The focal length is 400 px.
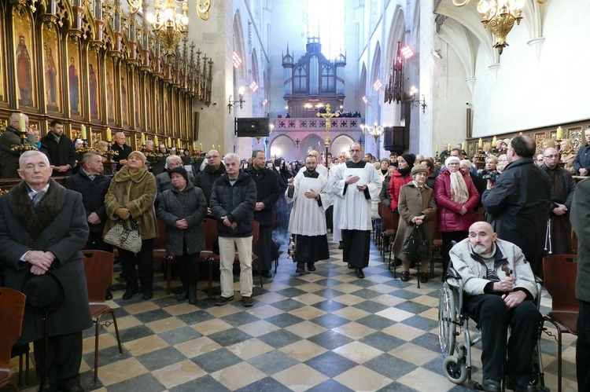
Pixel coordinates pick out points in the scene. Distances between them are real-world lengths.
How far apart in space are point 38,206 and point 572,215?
341 cm

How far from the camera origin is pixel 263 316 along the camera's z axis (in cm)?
426

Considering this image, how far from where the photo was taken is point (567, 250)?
205 inches

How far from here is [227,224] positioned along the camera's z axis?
14.4 feet

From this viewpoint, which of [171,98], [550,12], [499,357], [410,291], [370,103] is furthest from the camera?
[370,103]

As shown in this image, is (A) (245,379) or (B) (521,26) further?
(B) (521,26)

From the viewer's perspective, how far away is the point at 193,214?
4633 millimetres

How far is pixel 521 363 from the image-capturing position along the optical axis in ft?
8.82

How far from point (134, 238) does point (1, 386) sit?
2.49 meters

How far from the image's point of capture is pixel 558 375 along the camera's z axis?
2.64 m

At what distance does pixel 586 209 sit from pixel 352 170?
3890mm

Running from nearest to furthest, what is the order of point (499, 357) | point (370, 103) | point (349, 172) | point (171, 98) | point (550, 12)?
point (499, 357) → point (349, 172) → point (550, 12) → point (171, 98) → point (370, 103)

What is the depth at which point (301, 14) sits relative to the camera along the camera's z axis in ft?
117

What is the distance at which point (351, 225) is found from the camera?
584cm

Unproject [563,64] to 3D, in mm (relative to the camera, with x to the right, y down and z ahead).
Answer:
(5229, -2557, 7750)

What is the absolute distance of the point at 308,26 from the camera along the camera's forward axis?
35.7 metres

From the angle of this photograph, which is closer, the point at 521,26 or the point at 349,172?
the point at 349,172

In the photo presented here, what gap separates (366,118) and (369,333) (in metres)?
26.8

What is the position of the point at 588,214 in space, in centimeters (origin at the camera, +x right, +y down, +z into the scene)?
(171, 11, 232)

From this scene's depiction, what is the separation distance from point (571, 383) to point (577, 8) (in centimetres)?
729

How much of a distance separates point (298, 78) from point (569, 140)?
28.7 m

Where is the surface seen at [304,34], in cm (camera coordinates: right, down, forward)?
(81, -1443, 3562)
